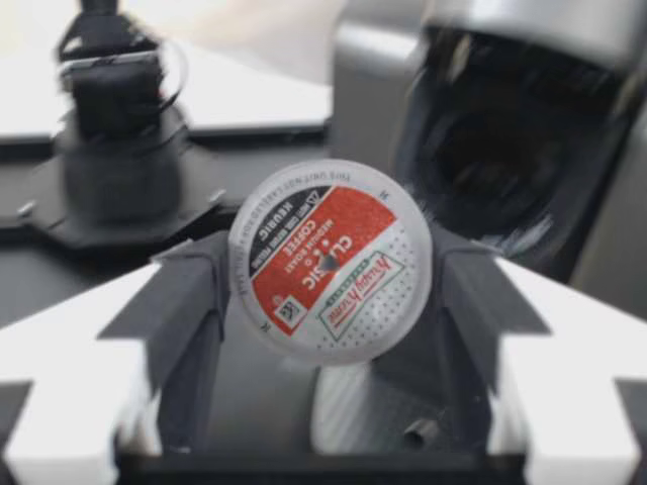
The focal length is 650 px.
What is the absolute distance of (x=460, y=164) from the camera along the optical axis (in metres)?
0.297

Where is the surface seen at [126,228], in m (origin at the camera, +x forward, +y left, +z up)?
(0.644, 0.193, 0.023)

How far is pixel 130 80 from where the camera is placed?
1.991 ft

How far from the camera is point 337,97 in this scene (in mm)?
390

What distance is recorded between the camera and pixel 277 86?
3.204ft

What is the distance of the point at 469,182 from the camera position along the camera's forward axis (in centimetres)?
29.7

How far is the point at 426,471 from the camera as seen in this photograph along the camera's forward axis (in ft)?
0.199

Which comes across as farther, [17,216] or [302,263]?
[17,216]

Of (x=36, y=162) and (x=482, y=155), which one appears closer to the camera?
(x=482, y=155)

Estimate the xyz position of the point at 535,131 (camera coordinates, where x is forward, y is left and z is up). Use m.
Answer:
(0.287, -0.096, 0.054)

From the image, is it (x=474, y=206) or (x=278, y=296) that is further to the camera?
(x=474, y=206)

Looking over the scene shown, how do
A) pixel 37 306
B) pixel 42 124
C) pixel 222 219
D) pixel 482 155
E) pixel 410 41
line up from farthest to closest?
pixel 42 124 > pixel 222 219 > pixel 37 306 > pixel 410 41 > pixel 482 155

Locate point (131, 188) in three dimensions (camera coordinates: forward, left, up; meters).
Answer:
(0.639, 0.187, 0.063)

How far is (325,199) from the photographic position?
11.8cm

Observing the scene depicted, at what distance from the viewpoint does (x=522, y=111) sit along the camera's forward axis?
288 mm

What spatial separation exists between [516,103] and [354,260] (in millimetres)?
202

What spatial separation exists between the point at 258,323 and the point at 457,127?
202 mm

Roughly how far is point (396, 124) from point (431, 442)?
0.771 ft

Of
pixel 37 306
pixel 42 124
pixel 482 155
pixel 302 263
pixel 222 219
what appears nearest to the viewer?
pixel 302 263

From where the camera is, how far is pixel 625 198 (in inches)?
13.55

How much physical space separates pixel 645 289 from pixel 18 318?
501mm
